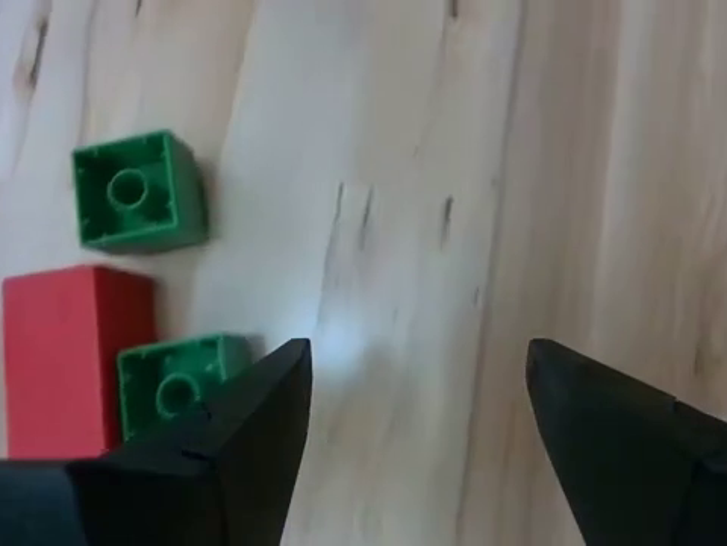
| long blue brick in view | No |
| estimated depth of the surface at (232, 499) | 0.06 m |
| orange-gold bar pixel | Not in this picture |
